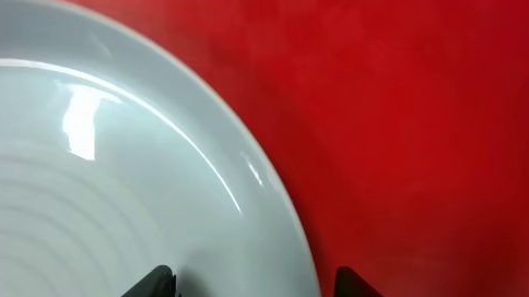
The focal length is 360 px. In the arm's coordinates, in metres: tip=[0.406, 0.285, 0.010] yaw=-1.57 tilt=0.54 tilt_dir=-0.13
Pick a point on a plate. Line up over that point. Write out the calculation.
Plate: at (93, 176)
Going straight down, the gripper lands at: (250, 275)
Error right in the image: about -0.048 m
Error up in the image: about 0.028 m
Image right, in the arm's axes = (cos(yaw), sin(yaw)) = (cos(-1.57), sin(-1.57)) = (0.001, -1.000)
Image up, in the arm's axes = (-sin(yaw), cos(yaw)) = (1.000, 0.001)
Move = error right * image right + error up * image up = -0.048 * (0.001, -1.000) + 0.028 * (1.000, 0.001) = (0.028, 0.048) m
Target = tip + move = (0.406, 0.285) + (0.028, 0.048) = (0.434, 0.333) m
Distance to move = sqrt(0.028^2 + 0.048^2) = 0.056 m
Lined up before the move (within 0.02 m)? 0.056 >= 0.02, so no
